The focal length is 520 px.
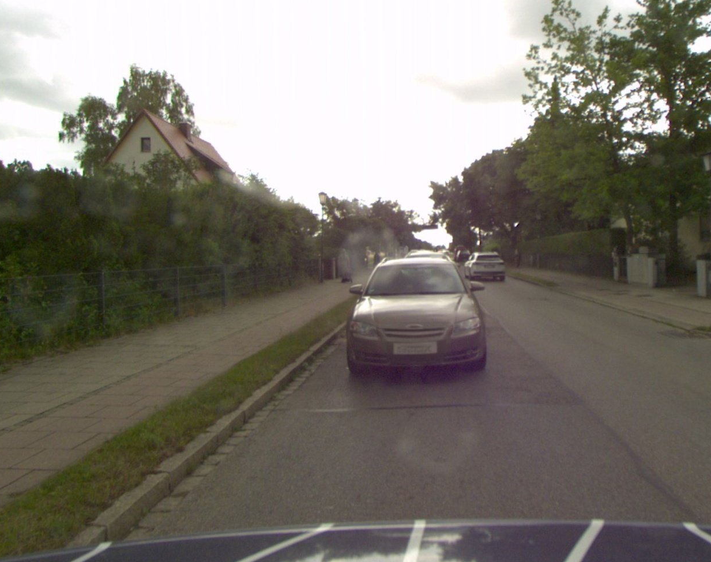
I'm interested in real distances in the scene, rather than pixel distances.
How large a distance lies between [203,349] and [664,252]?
20.7 m

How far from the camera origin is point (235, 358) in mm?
8219

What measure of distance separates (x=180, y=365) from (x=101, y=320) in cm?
200

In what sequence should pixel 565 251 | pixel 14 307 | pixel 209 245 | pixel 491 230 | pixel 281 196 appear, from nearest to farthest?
pixel 14 307 → pixel 209 245 → pixel 281 196 → pixel 565 251 → pixel 491 230

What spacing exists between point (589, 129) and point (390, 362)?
658 inches

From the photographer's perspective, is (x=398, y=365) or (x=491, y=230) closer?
(x=398, y=365)

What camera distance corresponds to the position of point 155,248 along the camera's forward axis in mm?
11106

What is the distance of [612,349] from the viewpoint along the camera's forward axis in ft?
27.0

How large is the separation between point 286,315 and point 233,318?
1304mm

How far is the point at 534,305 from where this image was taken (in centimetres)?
1467

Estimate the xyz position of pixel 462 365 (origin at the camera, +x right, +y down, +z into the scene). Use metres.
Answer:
(1.28, 0.97, 6.01)

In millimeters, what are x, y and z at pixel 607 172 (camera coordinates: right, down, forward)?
(11018, -4686, 21304)

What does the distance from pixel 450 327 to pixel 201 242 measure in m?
9.13

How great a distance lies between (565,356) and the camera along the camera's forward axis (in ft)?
25.3

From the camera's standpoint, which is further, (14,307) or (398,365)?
(14,307)

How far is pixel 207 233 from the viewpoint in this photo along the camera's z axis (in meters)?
14.9

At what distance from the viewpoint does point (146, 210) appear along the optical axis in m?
11.6

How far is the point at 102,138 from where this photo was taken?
45289 mm

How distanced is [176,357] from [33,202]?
139 inches

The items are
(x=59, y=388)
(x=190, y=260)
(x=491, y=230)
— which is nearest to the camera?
(x=59, y=388)

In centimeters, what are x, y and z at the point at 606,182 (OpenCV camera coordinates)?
(945, -366, 1833)

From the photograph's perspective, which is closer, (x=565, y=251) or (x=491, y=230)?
(x=565, y=251)

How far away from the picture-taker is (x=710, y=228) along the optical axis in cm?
2190
